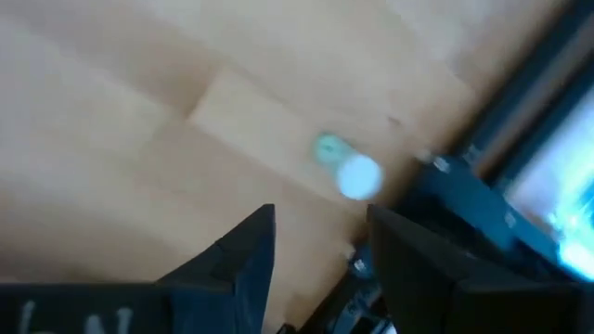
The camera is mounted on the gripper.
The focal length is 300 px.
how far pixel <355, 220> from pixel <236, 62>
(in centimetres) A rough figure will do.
about 16 centimetres
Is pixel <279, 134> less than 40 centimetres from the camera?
yep
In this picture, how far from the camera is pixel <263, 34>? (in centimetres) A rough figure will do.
about 20 centimetres
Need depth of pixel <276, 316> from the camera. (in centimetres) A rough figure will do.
about 29 centimetres
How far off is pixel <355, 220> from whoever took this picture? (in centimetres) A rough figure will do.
about 27 centimetres
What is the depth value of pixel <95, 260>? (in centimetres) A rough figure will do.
about 22 centimetres
